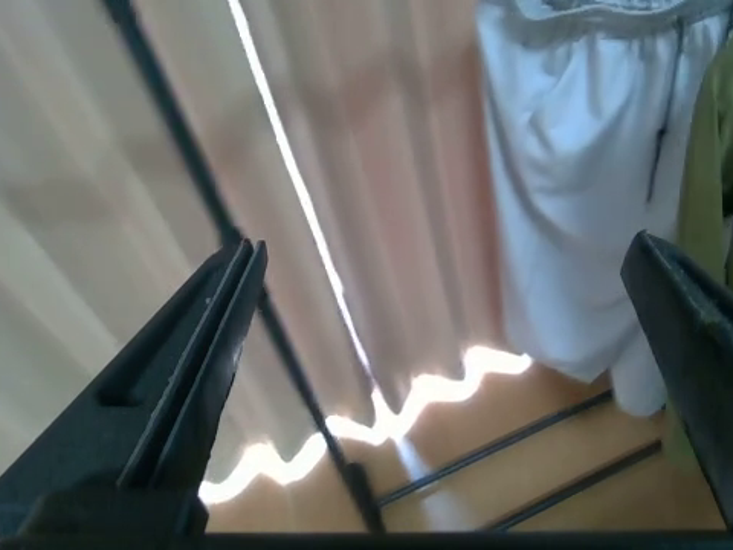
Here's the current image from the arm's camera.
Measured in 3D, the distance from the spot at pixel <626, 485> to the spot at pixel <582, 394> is 0.223 m.
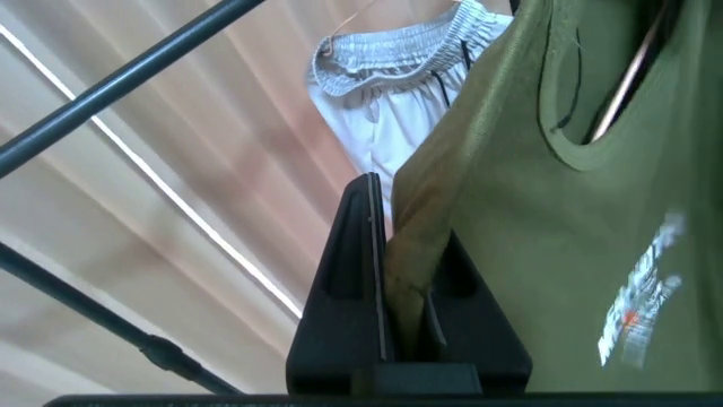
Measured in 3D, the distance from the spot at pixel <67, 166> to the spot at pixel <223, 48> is 0.326 m.
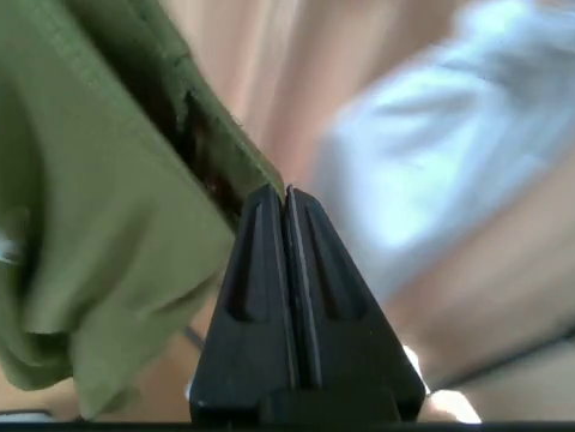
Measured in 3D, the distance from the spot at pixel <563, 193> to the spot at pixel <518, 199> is 0.063 m.
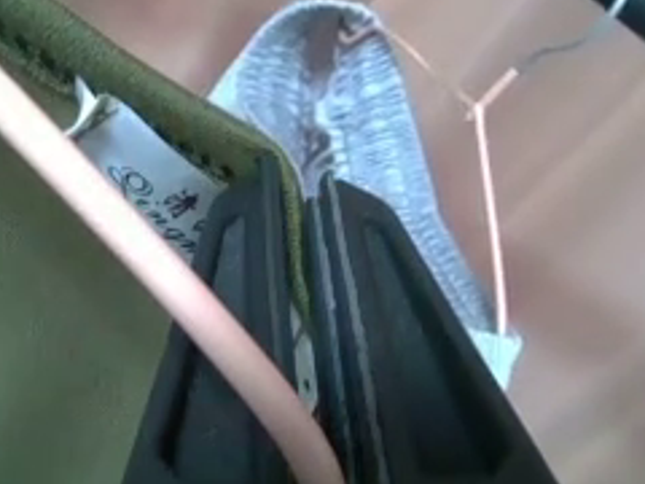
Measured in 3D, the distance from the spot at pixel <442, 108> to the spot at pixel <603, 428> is 0.312 m.
